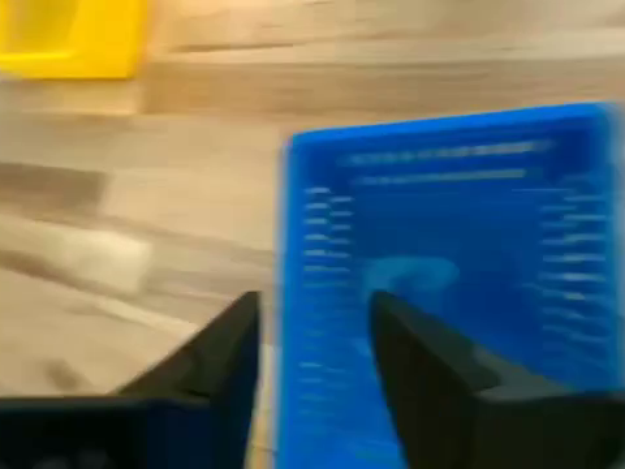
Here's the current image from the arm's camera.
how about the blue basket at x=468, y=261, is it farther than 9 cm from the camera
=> Yep
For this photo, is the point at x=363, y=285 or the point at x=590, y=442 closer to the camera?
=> The point at x=590, y=442
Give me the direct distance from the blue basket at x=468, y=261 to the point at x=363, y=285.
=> 5.2 cm
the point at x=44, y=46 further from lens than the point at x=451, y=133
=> Yep
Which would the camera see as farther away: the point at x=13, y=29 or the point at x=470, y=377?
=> The point at x=13, y=29
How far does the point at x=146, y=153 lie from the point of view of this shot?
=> 29.6 cm
